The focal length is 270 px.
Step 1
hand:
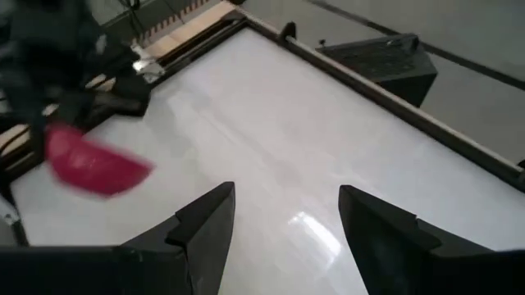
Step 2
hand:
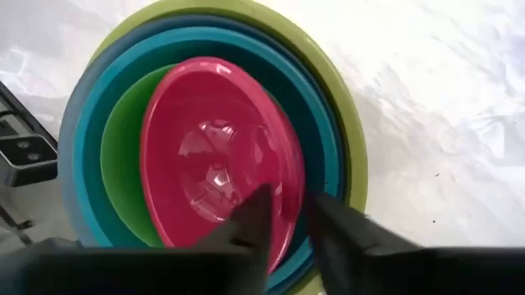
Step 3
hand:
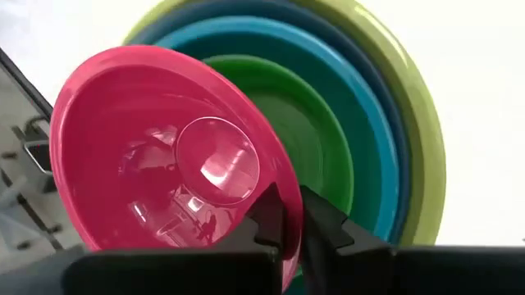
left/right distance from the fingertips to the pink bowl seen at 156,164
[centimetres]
Probably 7.1 centimeters left.
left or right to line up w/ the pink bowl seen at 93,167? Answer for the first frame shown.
I'm going with left.
